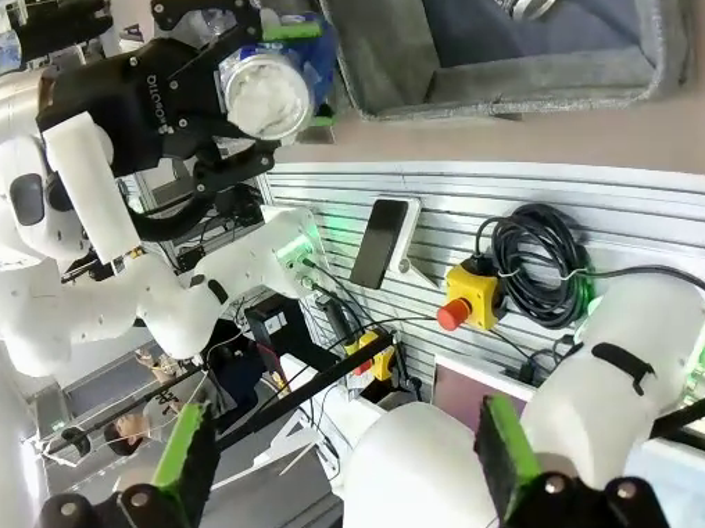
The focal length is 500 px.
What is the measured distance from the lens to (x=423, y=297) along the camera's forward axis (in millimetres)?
867

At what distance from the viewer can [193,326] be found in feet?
3.208

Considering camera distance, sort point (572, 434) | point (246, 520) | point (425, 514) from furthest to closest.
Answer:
point (246, 520) → point (572, 434) → point (425, 514)

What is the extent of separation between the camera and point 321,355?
125.7cm

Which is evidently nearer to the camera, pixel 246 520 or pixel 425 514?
pixel 425 514

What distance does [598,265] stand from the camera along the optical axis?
550 millimetres

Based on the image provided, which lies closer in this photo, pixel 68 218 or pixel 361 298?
pixel 68 218

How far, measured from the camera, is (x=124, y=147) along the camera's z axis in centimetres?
27.1

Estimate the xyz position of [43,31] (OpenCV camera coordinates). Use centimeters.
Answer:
(-253.6, -194.1, 325.0)

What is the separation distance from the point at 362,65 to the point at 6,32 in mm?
4049

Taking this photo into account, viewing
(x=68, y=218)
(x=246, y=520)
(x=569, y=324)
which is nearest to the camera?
(x=68, y=218)

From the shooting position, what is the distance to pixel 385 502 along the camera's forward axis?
1.124ft

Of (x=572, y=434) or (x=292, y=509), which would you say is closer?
(x=572, y=434)

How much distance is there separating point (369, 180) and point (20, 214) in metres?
0.658

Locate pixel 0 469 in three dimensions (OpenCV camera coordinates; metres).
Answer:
(-2.675, 1.571, 2.904)

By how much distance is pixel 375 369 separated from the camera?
0.994 meters

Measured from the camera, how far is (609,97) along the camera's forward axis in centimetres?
25.8

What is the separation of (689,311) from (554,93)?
0.300 meters

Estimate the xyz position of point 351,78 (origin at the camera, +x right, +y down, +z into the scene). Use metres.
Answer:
(0.000, -0.166, 0.426)

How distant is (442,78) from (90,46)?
4681 millimetres

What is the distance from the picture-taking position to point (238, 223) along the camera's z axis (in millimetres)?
2586

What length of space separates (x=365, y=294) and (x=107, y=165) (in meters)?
0.801

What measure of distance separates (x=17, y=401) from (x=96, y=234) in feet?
17.718
